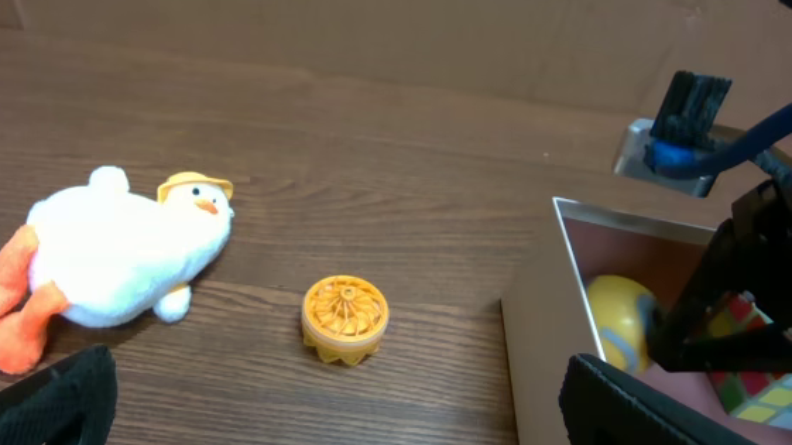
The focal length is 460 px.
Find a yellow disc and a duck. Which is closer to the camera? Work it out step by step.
Yellow disc: at (345, 304), depth: about 27.5 cm
Duck: at (109, 249), depth: about 23.6 cm
Compare the depths: 23.6 < 27.5
Closer: duck
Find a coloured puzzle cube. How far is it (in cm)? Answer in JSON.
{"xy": [753, 393], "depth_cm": 25.8}
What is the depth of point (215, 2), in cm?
54.6
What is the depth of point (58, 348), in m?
0.255
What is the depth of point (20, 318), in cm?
23.0
